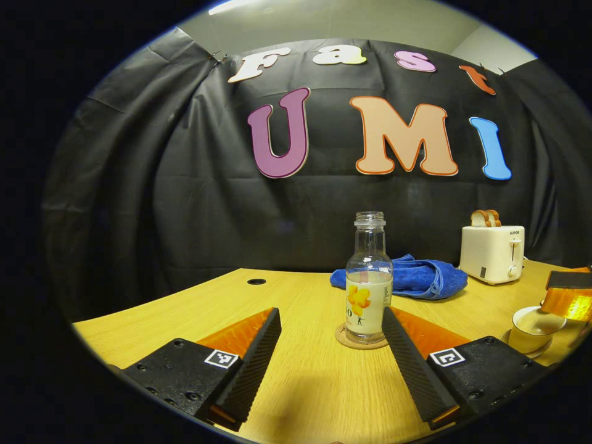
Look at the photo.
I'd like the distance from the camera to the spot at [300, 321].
0.292 metres.

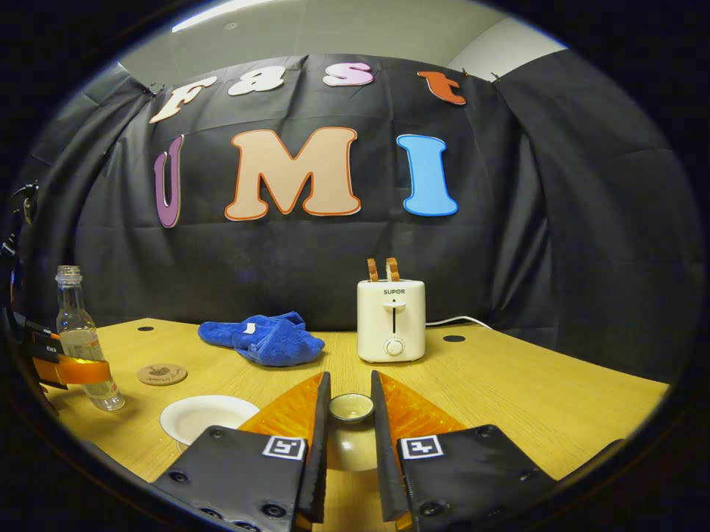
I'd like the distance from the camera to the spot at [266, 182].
0.602 metres.

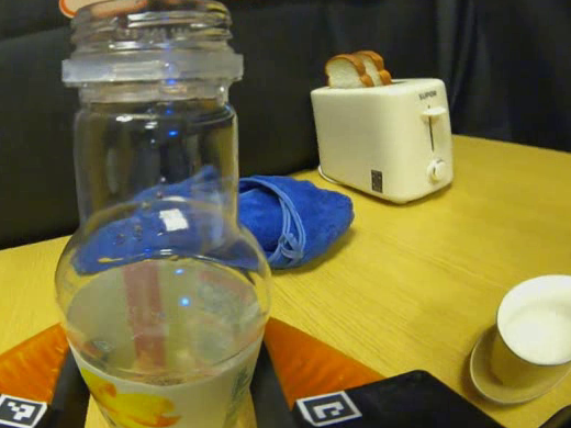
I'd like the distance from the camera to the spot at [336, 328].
0.250 metres.

